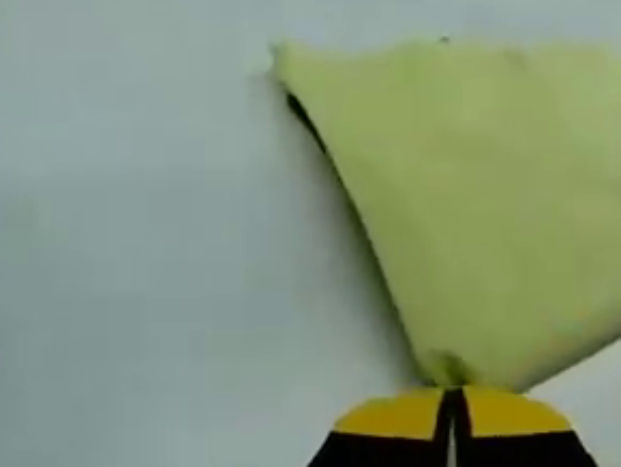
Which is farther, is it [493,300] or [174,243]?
[174,243]

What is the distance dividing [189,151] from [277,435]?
13.6cm

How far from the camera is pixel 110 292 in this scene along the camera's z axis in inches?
6.16

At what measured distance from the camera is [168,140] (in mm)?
214

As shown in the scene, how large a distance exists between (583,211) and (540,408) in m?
0.12

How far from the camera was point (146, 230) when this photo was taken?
17.7cm

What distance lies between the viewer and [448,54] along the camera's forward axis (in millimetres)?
266

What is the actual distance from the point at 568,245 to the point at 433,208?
5.8 centimetres

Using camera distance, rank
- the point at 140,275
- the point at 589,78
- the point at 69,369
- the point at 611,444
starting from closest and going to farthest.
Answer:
1. the point at 611,444
2. the point at 69,369
3. the point at 140,275
4. the point at 589,78

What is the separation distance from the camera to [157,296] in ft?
0.51

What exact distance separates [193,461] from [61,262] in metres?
0.09

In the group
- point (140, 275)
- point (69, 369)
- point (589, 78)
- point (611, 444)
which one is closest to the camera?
point (611, 444)

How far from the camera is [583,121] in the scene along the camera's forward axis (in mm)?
223

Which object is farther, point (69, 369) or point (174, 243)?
point (174, 243)

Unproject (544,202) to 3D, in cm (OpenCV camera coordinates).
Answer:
(10.1, -1.3, 17.8)

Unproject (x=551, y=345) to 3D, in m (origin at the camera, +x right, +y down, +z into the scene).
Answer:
(0.078, 0.040, 0.134)

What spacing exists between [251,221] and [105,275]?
0.206 ft

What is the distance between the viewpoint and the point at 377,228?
16.3 centimetres

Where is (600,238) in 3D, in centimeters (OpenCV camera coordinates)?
(12.2, 0.4, 16.5)

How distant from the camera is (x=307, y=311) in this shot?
155mm

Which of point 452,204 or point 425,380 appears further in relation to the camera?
point 452,204

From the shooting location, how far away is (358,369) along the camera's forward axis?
0.14 metres

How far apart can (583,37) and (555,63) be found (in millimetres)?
144
